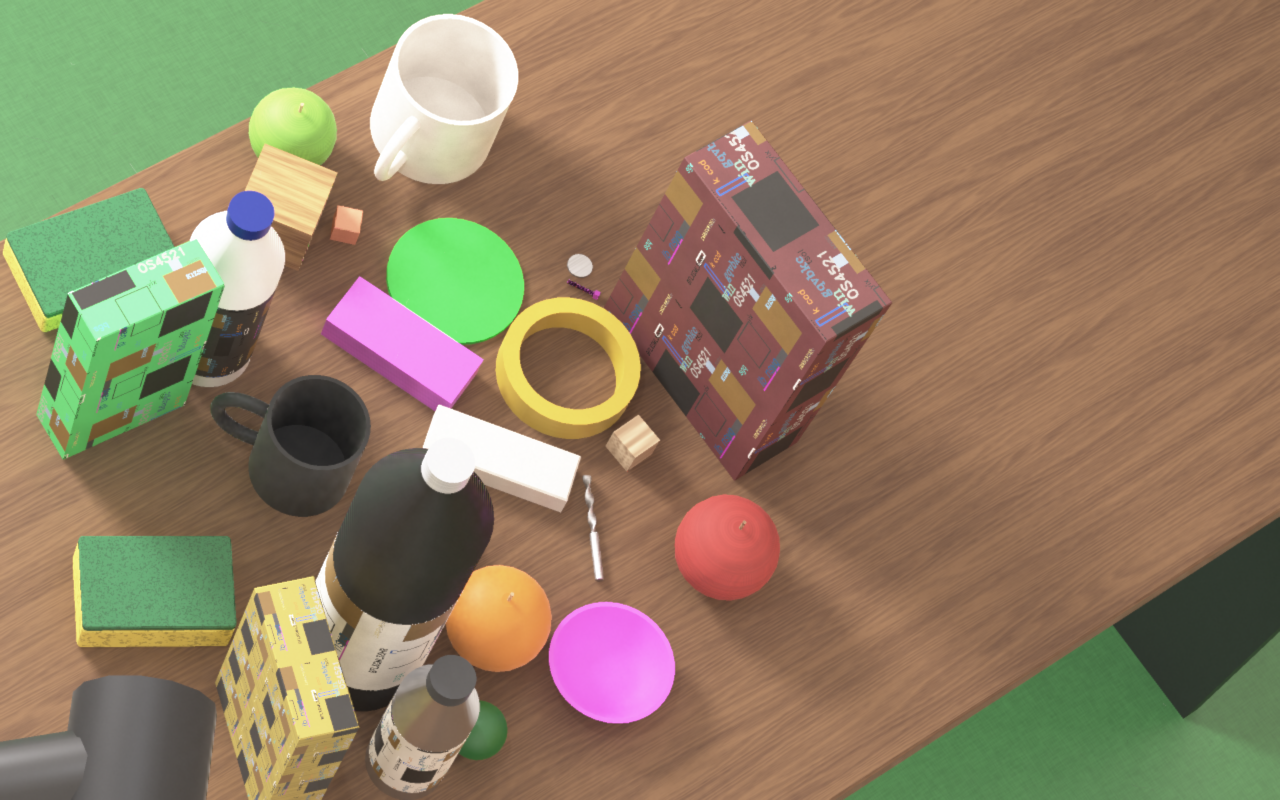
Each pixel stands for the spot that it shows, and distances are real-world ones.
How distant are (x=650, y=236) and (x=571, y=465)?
0.553 ft

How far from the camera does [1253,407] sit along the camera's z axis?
2816 millimetres

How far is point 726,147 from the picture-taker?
253.0 cm

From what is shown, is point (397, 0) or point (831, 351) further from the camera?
point (397, 0)

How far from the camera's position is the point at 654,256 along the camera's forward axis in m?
2.62

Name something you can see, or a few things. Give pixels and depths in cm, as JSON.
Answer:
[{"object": "box", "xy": [286, 695], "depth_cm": 234.6}, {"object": "coin", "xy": [579, 265], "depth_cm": 272.1}]

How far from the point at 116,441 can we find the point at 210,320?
0.472 ft

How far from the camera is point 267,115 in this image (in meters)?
2.65

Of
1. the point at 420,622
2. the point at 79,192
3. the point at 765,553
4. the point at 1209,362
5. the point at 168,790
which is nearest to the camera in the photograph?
the point at 168,790

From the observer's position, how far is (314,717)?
2344mm

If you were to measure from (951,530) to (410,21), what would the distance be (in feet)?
4.34

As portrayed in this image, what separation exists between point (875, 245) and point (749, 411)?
0.787ft

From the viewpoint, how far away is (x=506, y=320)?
2.68 metres

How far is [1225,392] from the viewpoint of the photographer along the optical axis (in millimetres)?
2816

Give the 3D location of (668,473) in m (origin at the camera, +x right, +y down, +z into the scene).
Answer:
(0.020, 0.052, 2.669)

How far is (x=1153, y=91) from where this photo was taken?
2.92 meters

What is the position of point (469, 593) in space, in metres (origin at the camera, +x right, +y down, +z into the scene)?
(-0.114, 0.129, 2.527)
